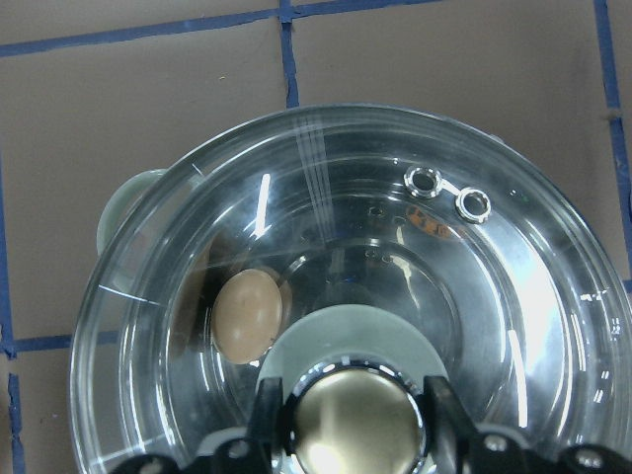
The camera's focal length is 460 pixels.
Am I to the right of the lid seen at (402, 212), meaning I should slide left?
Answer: Nope.
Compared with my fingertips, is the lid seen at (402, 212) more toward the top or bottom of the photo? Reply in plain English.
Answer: The lid seen at (402, 212) is nearer the top of the photo than the fingertips.
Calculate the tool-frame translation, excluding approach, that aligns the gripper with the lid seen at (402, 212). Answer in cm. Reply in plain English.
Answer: Move 3.3 centimetres to the right and 6.1 centimetres up.
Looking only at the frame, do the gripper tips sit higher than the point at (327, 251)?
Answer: Nope.
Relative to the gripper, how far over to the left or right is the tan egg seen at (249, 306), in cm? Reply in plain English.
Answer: Best guess: 5.2 centimetres to the left.
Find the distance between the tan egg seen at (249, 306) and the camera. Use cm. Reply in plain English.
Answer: Its depth is about 26.7 centimetres.
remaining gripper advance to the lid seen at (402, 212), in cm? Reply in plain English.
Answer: It's 9.1 centimetres.
